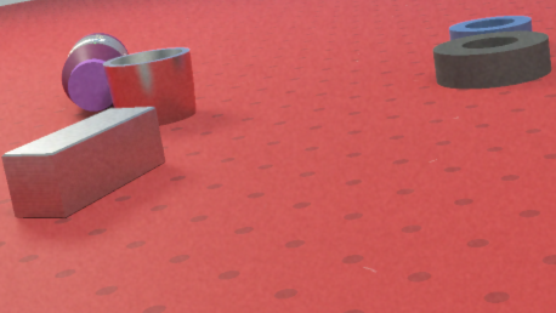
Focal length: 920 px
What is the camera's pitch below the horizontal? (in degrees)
15°
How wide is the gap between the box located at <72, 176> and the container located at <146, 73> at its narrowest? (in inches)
2.7 inches
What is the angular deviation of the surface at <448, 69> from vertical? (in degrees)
0°
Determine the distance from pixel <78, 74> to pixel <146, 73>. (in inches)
2.5 inches
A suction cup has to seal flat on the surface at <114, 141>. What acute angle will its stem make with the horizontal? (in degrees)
0°
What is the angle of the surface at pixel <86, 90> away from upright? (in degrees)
0°
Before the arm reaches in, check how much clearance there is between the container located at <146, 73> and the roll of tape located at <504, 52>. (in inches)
5.5 inches
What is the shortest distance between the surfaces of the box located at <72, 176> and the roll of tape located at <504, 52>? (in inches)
6.4 inches
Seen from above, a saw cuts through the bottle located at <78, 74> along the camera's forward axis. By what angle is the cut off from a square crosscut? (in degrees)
81°
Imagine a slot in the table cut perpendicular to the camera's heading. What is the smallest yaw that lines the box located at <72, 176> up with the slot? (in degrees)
63°
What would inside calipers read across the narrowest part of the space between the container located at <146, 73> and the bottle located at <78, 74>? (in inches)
0.3 inches
